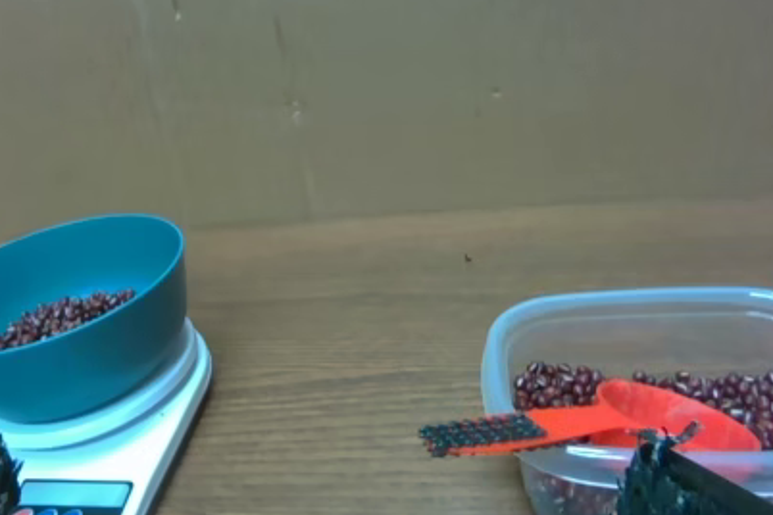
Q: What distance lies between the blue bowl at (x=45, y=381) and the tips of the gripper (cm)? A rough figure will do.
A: About 27 cm
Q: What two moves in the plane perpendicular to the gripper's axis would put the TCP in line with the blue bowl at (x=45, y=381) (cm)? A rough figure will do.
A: 15 cm left and 13 cm down
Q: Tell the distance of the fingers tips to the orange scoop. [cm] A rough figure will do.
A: About 23 cm
